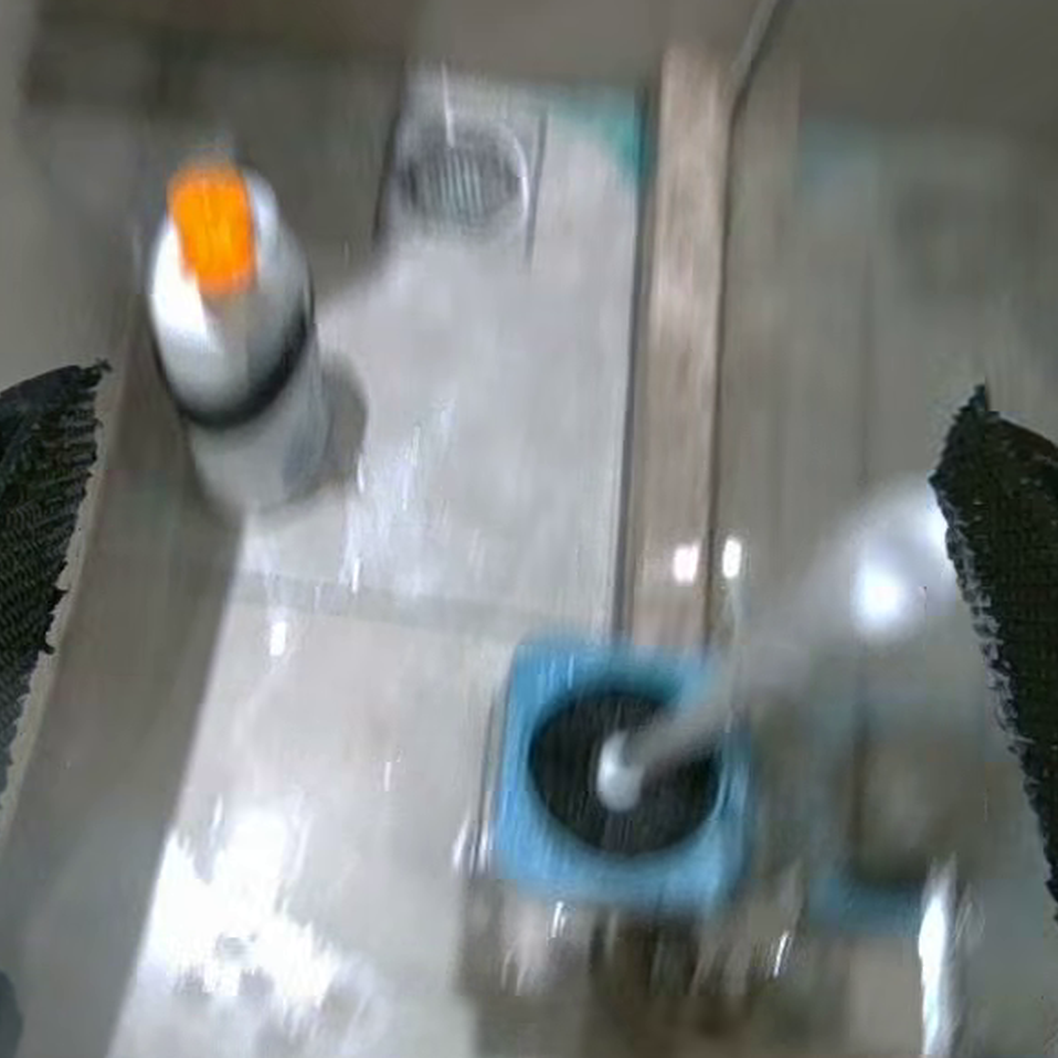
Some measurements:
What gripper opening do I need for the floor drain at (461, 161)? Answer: 3.2 inches
